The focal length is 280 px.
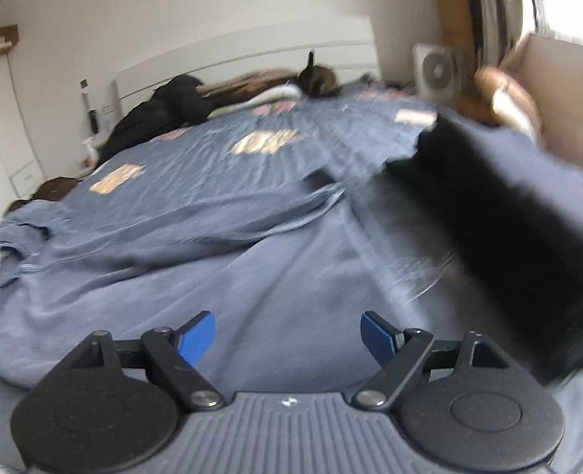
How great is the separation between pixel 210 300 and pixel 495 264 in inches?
11.54

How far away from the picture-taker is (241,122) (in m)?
0.953

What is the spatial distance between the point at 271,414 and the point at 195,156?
785mm

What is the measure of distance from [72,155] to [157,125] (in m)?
1.211

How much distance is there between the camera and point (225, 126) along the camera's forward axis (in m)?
0.961

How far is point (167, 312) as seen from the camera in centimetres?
27.6

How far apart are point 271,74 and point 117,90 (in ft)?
3.614

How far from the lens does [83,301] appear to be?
0.306m

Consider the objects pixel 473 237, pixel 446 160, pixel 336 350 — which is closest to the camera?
pixel 336 350

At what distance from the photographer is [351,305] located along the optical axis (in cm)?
24.3

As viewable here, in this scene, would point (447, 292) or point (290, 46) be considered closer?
point (447, 292)

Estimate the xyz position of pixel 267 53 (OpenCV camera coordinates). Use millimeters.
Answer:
(-138, -1089, 1426)

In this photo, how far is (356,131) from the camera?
62.1 cm

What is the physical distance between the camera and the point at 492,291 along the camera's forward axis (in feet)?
0.724

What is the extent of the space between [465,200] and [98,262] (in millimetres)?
526

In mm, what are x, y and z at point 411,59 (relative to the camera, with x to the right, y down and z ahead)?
(772, -1153, 1443)

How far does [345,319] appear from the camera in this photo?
0.758ft

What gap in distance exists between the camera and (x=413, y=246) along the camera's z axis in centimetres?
29.4

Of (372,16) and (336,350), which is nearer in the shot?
(336,350)

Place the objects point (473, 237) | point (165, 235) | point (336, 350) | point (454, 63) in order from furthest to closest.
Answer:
point (454, 63)
point (165, 235)
point (473, 237)
point (336, 350)

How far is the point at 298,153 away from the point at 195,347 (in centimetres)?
53.4

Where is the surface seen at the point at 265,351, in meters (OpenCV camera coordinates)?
(-0.021, 0.095, 0.222)

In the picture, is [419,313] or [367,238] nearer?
[419,313]
